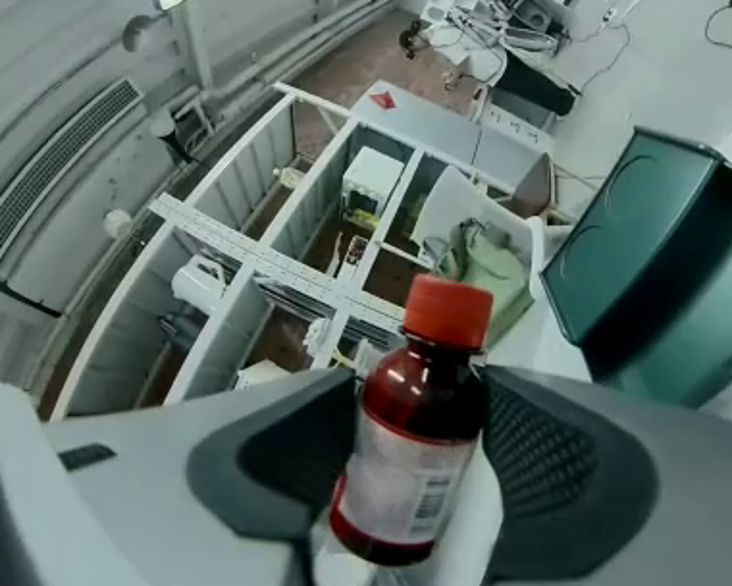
Prompt: Please identify which of the spot at pixel [486, 31] and the small bottle is nearest the camera.
Response: the small bottle

Prompt: I want to know how far the spot at pixel [338, 187] is from the camera. Use meters.
Response: 1.90 m

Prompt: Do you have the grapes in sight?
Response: no

Prompt: Does the camera see the spot at pixel [345, 0] at a greater distance than the spot at pixel [349, 338]?
Response: yes

